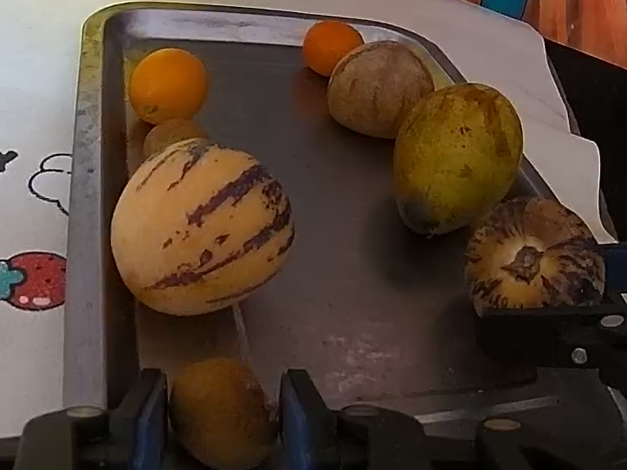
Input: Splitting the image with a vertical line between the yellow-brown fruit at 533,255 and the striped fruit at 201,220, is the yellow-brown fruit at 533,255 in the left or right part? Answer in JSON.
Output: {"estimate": "right"}
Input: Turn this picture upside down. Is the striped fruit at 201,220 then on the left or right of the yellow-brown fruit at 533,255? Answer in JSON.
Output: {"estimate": "right"}
